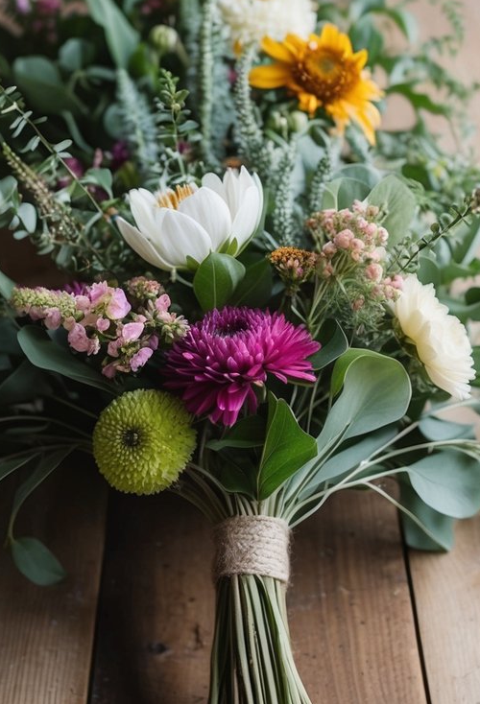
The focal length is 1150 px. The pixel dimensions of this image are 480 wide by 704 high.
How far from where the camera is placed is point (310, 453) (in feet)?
2.50

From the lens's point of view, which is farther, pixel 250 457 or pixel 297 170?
pixel 297 170

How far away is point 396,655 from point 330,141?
1.31ft

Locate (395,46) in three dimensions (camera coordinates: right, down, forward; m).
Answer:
(0.20, -0.39, 1.46)

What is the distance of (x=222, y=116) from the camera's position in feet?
3.44

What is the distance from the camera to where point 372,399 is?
0.79 m

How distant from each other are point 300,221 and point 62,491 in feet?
0.96

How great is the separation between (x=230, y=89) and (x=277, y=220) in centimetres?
29

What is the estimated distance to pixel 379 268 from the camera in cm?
76

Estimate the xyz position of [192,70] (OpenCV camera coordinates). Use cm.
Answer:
(-5, -27, 108)

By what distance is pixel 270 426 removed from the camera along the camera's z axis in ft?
2.49

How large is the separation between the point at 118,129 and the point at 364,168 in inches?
12.6

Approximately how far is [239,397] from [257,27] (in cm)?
49

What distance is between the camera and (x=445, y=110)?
1.24 m

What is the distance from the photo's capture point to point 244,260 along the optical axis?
85 centimetres

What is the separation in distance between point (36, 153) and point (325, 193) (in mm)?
391

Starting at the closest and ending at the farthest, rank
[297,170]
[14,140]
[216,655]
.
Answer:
[216,655] < [297,170] < [14,140]

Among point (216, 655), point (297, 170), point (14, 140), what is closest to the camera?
point (216, 655)

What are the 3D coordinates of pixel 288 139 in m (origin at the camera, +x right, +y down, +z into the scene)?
(0.04, -0.19, 1.00)

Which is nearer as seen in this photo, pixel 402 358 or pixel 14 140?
pixel 402 358

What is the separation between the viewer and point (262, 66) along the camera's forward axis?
1.04 meters

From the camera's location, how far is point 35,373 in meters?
0.87

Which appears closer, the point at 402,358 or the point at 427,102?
the point at 402,358
